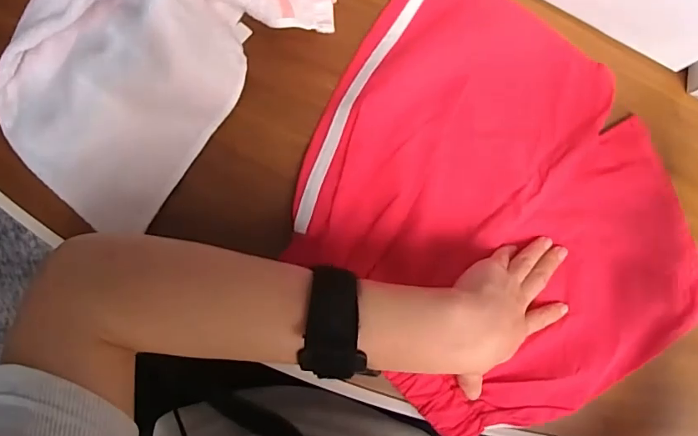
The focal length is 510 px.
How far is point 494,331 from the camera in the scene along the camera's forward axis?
268 millimetres

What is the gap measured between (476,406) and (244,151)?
0.792ft

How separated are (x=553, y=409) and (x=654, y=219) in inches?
7.51

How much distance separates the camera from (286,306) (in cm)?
25.2

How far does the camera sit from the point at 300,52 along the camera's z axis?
1.197 feet

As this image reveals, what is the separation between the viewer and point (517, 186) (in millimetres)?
373

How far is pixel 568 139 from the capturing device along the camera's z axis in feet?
1.275

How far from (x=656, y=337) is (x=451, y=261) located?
205 millimetres

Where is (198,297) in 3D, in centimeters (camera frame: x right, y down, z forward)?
(-7.7, 4.2, 25.1)

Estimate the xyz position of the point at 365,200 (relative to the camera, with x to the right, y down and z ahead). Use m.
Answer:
(0.012, -0.012, 0.353)

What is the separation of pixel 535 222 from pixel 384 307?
17.6 centimetres

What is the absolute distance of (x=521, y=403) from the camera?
363 millimetres

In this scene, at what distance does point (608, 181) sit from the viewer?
389mm

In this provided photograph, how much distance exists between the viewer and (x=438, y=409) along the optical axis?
1.121 ft

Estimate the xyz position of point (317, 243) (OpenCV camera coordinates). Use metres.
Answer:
(-0.021, 0.017, 0.344)

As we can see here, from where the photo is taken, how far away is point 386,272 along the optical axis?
351 mm

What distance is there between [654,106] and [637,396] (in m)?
0.277
